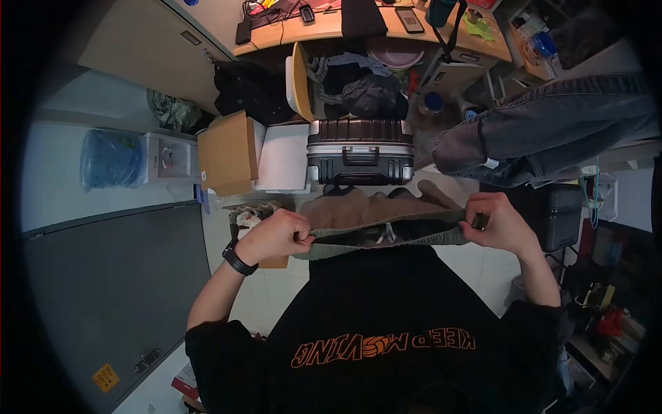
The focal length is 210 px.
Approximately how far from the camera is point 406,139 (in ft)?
2.53

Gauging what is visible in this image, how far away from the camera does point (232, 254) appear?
310 millimetres

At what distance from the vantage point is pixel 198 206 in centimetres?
151.8

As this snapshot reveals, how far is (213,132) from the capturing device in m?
0.92

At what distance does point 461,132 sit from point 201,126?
1743 millimetres

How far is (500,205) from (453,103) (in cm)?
125.9

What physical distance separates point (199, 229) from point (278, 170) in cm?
108.4

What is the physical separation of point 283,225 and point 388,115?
73.7 cm

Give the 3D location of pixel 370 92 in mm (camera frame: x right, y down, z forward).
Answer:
(100, -466, 784)

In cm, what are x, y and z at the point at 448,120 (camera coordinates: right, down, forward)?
(69.7, -58.2, 124.9)

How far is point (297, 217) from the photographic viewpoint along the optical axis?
347 mm

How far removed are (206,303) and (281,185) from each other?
93.7 centimetres

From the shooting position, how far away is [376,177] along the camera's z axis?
78.5 centimetres

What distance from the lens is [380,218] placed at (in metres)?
0.45

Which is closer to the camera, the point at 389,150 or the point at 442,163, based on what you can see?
the point at 442,163

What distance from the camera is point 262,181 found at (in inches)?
44.62

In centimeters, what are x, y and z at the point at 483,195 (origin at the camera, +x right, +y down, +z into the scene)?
(21.1, -1.4, 27.8)

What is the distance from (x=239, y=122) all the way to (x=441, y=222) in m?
0.99

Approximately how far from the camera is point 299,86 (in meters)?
0.71
